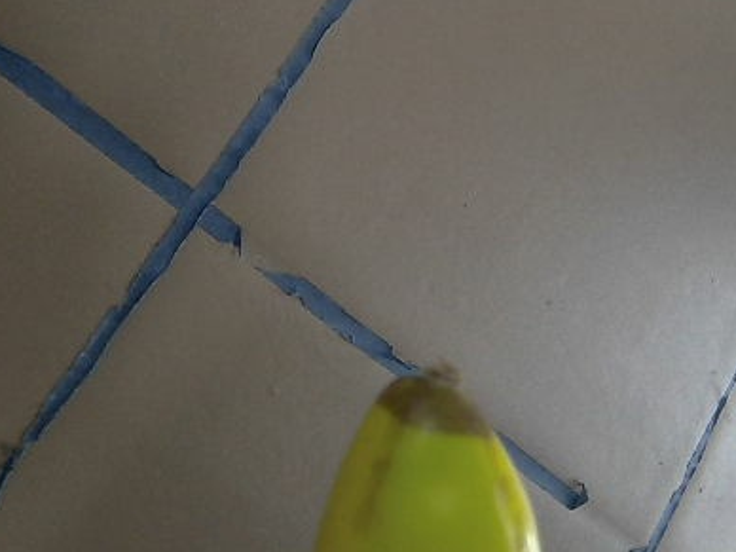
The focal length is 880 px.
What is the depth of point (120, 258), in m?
0.329
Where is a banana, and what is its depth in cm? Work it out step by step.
Pixel: (427, 541)
Opposite edges: (331, 499), (526, 499)
Span in the image = 526 - 331 = 195 px
Physical span: about 3.5 cm
Depth = focal length * physical span / span in the image = 880 * 3.5 / 195 = 15.8 cm
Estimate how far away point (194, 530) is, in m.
0.364
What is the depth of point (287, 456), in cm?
38.5
